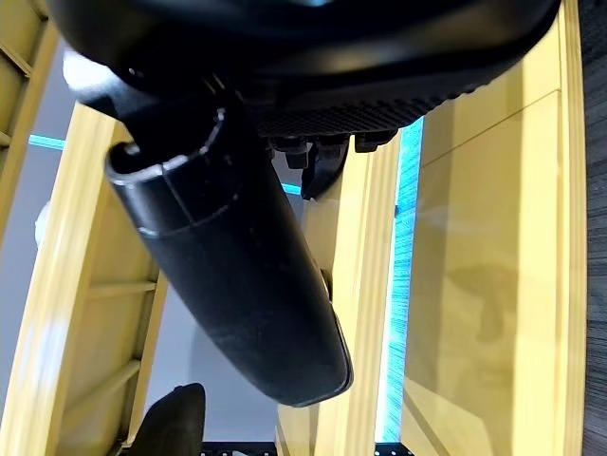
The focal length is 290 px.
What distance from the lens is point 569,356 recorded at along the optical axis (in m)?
0.426

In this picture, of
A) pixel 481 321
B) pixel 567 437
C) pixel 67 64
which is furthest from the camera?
pixel 481 321

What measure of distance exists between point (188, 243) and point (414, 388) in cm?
90.1

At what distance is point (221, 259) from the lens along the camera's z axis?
0.211 feet

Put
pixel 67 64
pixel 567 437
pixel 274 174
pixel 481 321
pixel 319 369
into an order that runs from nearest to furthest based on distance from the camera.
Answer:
pixel 67 64, pixel 274 174, pixel 319 369, pixel 567 437, pixel 481 321

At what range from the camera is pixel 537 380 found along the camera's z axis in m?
0.464

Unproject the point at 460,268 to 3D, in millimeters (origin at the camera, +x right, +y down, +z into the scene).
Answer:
(370, 73, 664)

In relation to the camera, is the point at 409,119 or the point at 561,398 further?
the point at 561,398

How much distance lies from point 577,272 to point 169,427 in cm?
59.6

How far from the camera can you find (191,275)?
0.217ft

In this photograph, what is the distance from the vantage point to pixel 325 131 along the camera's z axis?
0.077 metres

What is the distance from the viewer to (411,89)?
5.7 centimetres

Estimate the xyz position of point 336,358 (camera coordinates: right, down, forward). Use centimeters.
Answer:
(1.1, 4.0, 9.3)

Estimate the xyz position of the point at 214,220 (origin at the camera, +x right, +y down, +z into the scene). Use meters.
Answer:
(-0.018, -0.003, 0.059)

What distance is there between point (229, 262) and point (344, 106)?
0.141 ft

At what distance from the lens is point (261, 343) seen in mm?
79

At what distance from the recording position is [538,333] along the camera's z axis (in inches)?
18.65

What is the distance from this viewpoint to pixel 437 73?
0.053 meters

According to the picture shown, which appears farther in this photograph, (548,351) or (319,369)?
(548,351)

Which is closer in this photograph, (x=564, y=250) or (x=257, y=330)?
(x=257, y=330)
